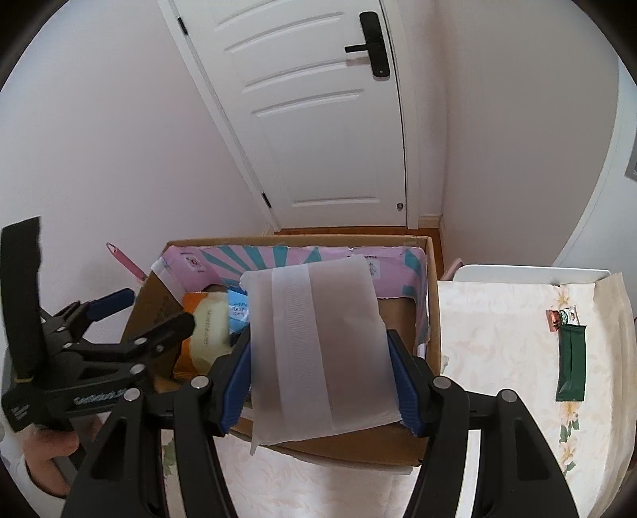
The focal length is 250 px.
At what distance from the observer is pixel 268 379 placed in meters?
0.09

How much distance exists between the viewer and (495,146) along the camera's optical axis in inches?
14.94

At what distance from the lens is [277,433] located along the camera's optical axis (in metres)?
0.08

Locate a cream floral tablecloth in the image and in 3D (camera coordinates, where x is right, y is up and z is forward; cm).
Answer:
[498, 359], at (18.9, -9.2, 19.4)

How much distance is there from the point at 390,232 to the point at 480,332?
113.1 centimetres

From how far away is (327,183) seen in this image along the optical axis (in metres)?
1.15

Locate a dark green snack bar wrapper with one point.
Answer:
[571, 363]

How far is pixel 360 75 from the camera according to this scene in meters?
0.67

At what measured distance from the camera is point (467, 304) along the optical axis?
0.24m

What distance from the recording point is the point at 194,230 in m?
0.91

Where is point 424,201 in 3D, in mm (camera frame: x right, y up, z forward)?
(528, 351, 1111)

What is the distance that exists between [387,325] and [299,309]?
0.17 meters

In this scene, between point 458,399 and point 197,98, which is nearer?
point 458,399

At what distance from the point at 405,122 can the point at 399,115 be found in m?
0.04

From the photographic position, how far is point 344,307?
0.10 meters

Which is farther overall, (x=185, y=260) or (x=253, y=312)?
(x=185, y=260)

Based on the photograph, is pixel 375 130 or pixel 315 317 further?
pixel 375 130

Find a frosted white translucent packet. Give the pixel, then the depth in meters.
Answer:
[319,351], 0.095 meters

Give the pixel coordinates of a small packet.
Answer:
(563, 316)

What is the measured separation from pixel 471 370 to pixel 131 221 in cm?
92.2

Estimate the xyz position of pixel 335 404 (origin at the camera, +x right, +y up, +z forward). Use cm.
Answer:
(0.6, -5.1, 8.5)
